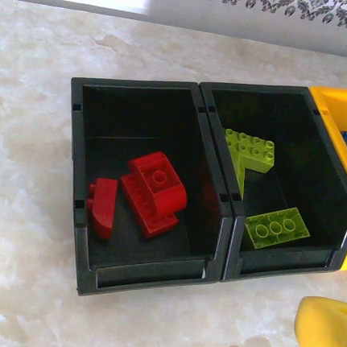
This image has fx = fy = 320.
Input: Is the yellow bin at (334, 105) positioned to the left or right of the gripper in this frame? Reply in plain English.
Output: In the photo, the yellow bin at (334, 105) is found to the right of the gripper.
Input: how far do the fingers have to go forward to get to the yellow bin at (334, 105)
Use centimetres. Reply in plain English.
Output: The fingertips would draw level with the yellow bin at (334, 105) after a forward move of 27.8 cm.
